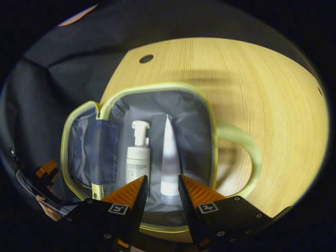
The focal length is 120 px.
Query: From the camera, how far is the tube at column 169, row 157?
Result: 17.3 centimeters.
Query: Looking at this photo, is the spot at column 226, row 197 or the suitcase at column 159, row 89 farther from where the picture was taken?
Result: The suitcase at column 159, row 89.
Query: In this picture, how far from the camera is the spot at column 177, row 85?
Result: 17.2 centimeters.
